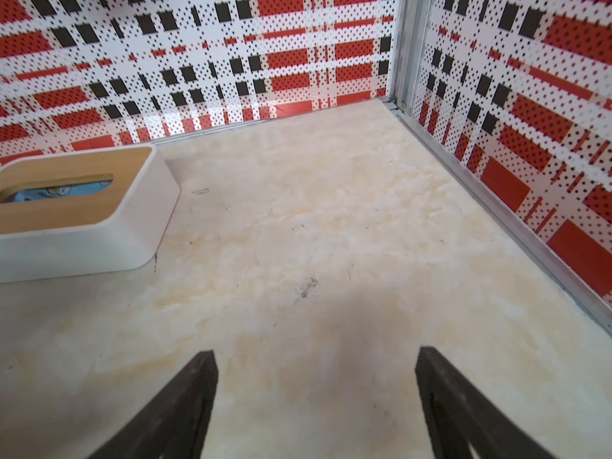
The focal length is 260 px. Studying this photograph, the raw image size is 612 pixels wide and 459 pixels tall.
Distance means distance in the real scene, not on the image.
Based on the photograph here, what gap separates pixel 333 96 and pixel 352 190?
257 millimetres

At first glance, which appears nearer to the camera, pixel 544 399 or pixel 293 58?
pixel 544 399

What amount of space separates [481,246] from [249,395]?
23.5 centimetres

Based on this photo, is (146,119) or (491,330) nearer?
(491,330)

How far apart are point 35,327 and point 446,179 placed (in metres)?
0.437

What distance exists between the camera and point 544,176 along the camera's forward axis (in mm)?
274

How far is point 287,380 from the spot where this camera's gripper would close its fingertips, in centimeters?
10.7

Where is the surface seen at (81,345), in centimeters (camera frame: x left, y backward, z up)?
(18.7, -22.1, -9.0)

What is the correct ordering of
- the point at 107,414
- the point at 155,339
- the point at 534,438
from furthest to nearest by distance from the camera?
the point at 155,339 → the point at 107,414 → the point at 534,438

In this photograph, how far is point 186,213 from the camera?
31.1 cm

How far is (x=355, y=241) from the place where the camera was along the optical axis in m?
0.260

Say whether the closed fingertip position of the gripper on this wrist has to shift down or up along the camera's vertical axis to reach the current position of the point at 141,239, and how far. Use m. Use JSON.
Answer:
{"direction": "up", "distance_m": 0.041}

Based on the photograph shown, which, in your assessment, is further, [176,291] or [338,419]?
[176,291]

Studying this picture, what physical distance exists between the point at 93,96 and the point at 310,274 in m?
0.460

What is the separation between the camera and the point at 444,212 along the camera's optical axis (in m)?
0.273

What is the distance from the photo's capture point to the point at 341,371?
0.188m

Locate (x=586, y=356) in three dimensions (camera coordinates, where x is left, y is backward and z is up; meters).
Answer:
(-0.199, -0.177, -0.084)

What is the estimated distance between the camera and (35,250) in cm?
23.7

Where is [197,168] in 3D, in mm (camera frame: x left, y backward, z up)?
(154, -370, 82)

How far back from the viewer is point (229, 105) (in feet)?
1.553

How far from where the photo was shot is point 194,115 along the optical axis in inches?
18.58

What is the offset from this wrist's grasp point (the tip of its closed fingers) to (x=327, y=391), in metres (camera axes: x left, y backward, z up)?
(-0.012, -0.085, -0.056)

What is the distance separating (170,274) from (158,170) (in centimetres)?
11.4

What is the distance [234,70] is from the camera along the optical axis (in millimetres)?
435

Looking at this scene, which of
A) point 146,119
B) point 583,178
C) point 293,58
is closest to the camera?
point 583,178

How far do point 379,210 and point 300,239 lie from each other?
9.4 cm

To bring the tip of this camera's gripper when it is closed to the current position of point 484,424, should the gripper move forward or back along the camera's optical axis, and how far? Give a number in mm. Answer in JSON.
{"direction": "back", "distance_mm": 34}
